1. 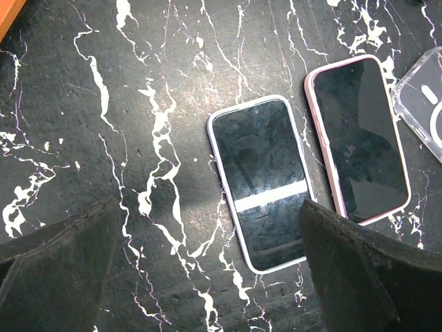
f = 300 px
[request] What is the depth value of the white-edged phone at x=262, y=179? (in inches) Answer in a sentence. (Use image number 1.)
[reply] That's 10.5 in.
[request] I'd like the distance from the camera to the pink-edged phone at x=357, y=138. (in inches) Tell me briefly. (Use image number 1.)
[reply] Roughly 10.9 in from the viewpoint.
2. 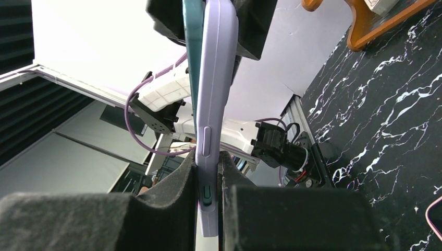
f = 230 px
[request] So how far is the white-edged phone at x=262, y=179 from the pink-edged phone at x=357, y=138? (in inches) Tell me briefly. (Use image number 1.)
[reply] Roughly 3.9 in in a straight line.
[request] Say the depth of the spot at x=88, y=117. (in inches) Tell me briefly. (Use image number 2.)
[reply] Looks like 136.0 in.
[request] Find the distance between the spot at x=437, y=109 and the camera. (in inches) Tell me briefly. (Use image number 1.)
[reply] About 12.0 in.
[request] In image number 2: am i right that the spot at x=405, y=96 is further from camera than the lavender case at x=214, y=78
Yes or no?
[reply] Yes.
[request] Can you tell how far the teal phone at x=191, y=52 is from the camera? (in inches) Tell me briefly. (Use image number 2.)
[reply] Approximately 3.7 in.
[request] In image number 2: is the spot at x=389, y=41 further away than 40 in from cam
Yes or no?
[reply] No.
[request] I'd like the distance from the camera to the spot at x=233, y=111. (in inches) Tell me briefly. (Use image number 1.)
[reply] Looks like 10.1 in.
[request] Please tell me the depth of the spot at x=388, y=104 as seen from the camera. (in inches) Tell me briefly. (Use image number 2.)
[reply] 15.0 in.
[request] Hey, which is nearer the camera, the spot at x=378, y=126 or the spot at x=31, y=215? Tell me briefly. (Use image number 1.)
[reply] The spot at x=31, y=215, by the look of it.
